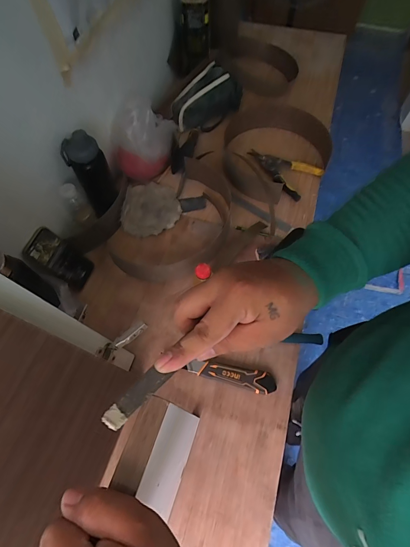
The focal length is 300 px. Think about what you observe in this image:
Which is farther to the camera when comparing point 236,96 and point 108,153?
point 236,96

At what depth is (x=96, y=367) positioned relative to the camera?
20.50 inches

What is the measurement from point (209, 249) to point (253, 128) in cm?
57.2

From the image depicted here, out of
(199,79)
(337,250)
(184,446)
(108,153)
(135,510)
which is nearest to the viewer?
(135,510)

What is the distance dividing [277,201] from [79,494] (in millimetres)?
790

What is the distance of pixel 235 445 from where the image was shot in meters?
0.59

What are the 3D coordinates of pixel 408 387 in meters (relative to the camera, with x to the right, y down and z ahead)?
(0.148, 0.083, 0.217)

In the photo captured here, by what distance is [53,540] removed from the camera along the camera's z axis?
0.18 meters

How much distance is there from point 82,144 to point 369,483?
725mm

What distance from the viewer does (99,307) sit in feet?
2.47

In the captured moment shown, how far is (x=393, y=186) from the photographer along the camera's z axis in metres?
0.29

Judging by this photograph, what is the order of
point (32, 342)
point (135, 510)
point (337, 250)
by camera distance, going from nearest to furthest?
point (135, 510)
point (337, 250)
point (32, 342)

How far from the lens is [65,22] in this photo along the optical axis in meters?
0.56

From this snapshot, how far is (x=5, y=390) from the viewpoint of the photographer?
38.5 cm

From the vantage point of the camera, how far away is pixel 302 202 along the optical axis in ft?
2.84

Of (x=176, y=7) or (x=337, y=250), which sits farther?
(x=176, y=7)

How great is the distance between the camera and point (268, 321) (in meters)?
0.24

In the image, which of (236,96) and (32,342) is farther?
(236,96)

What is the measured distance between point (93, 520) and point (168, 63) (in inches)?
48.19

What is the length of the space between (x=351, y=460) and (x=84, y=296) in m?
0.68

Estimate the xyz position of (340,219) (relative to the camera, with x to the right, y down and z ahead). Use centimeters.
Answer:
(13.2, -5.2, 29.1)

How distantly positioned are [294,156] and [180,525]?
1.05 m

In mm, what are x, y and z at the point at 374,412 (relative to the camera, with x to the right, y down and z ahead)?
(135, 111, 238)
